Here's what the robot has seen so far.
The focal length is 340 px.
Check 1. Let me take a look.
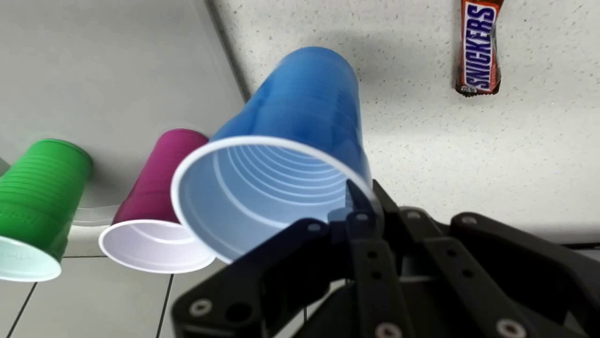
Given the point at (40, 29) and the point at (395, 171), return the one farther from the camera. The point at (395, 171).
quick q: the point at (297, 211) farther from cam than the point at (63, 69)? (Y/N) N.
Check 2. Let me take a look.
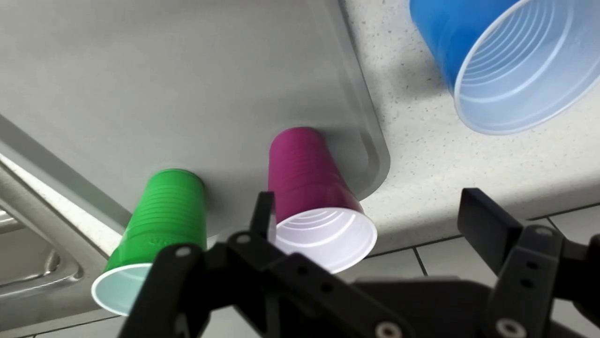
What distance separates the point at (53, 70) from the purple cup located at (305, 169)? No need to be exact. Approximately 21 centimeters.
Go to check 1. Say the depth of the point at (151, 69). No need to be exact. Approximately 29 centimeters.
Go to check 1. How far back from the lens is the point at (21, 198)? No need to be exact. Approximately 29 centimeters.
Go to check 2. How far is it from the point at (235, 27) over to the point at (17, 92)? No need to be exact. Approximately 18 centimeters.
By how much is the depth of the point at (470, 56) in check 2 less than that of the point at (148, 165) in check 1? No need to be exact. 14 centimeters.
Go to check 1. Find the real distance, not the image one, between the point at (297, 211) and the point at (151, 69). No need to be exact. Approximately 19 centimeters.
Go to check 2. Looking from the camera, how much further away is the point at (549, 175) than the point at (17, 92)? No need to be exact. Approximately 18 centimeters.
